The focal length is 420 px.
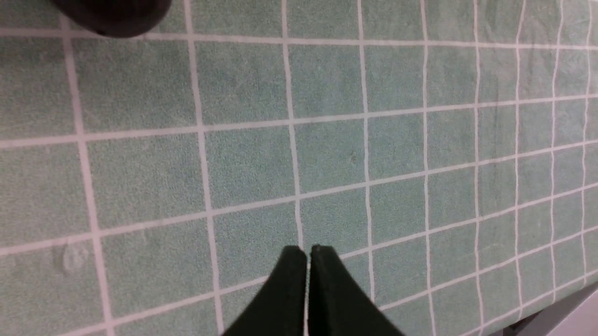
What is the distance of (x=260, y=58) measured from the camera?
0.20m

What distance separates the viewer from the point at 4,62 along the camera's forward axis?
0.15m

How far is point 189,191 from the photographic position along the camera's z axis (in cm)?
18.9

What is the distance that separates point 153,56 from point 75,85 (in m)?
0.03

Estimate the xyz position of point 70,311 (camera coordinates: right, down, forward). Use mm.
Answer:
(-91, 55, 168)

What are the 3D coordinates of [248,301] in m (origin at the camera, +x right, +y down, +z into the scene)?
(-0.026, 0.064, 0.209)

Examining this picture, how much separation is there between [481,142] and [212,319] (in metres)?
0.21

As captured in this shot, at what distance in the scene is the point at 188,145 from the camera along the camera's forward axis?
186 millimetres

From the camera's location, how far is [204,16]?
7.24 inches

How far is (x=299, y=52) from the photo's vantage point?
0.21 meters

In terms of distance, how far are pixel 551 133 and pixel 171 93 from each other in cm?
29.4

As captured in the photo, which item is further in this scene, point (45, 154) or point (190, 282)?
point (190, 282)

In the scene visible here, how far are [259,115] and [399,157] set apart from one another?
95mm

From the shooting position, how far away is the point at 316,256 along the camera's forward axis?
10.6 cm

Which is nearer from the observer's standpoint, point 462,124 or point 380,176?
point 380,176

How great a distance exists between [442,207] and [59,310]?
8.64 inches

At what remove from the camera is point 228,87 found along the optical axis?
19.3cm

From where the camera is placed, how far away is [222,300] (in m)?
0.20

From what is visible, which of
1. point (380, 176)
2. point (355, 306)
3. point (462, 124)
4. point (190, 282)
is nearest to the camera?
point (355, 306)

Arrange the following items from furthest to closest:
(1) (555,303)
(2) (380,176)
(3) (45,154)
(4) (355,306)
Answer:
(1) (555,303), (2) (380,176), (3) (45,154), (4) (355,306)

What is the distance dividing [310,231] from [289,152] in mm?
45

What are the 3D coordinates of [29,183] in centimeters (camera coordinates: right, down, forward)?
(-10.1, 0.4, 15.7)

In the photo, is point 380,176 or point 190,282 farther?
point 380,176
